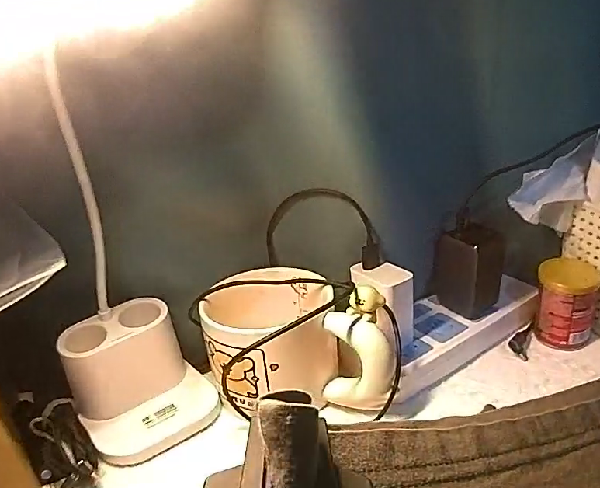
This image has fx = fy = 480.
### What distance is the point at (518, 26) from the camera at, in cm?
30.2 centimetres.

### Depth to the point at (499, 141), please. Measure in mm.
356 millimetres.

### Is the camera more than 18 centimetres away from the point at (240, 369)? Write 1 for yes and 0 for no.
1

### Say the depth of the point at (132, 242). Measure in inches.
13.0 inches.

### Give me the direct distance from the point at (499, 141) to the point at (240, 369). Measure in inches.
10.5 inches.

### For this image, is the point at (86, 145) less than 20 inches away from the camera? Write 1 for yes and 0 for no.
1

